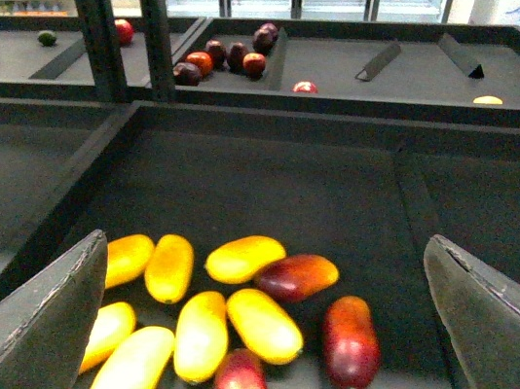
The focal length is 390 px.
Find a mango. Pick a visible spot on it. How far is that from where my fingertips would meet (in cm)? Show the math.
Where the fingertips would meet: pixel (264, 247), depth ≈ 10.0 cm
Mango: pixel (237, 260), depth ≈ 54.3 cm
Forward = object depth - fingertip depth = 54.3 - 10.0 = 44.3 cm
Right of the fingertips ≈ -0.4 cm
Down from the fingertips ≈ 11.7 cm
Distance = √(forward² + right² + down²) = √(44.3² + (-0.4)² + 11.7²) = 45.8 cm
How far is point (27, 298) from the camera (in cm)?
7.3
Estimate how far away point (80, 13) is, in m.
0.82
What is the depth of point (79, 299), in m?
0.08
